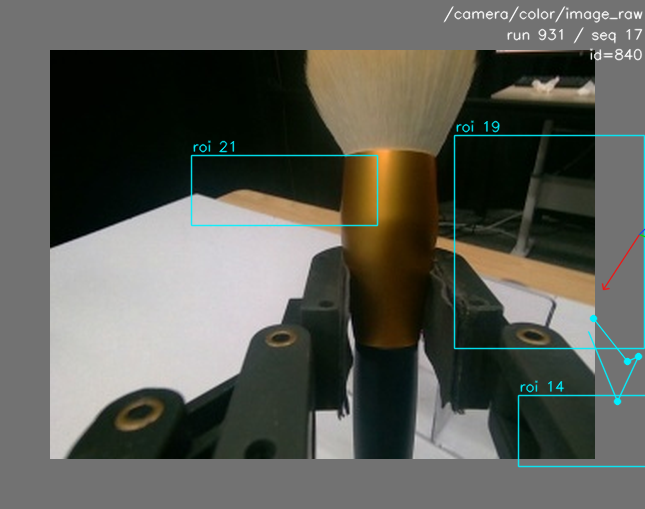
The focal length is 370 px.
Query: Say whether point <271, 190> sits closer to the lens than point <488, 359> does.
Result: no
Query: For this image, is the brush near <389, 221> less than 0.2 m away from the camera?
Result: yes
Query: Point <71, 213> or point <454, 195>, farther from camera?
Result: point <454, 195>
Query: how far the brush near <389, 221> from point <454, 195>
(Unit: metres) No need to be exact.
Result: 2.1
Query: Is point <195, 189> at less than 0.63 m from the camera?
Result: no
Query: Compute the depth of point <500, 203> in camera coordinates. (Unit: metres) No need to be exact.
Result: 1.9
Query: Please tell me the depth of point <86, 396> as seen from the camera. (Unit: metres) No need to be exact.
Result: 0.3
